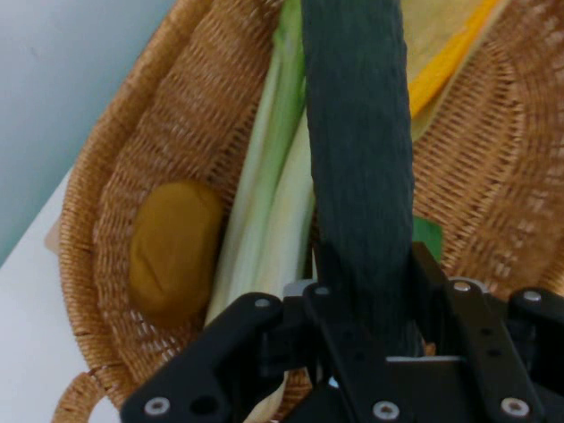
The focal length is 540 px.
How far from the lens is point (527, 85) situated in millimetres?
354

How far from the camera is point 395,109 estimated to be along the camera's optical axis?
0.559ft

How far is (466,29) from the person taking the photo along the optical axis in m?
0.291

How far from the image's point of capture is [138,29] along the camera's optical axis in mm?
412

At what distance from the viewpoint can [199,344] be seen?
125 millimetres

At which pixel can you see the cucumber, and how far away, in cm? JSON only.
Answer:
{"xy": [359, 158], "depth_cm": 17.1}

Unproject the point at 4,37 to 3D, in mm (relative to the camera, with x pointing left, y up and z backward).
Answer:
(209, 131, -411)

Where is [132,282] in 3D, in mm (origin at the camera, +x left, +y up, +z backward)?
(88, -42, -321)

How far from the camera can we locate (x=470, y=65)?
0.366m

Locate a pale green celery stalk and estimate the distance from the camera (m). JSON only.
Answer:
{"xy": [275, 213], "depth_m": 0.326}

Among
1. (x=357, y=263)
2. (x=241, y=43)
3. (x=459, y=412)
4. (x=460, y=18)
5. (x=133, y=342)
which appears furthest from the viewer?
(x=241, y=43)

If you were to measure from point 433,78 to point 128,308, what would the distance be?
228 mm

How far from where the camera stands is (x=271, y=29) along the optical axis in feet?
1.240

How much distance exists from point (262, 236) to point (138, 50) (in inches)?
7.40

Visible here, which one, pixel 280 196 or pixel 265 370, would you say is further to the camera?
pixel 280 196

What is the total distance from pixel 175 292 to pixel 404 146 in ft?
0.623

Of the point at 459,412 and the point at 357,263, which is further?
the point at 357,263

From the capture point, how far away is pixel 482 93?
36.1cm

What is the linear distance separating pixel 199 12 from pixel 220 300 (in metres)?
0.187

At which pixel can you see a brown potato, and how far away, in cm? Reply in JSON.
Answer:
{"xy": [173, 250], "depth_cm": 32.3}
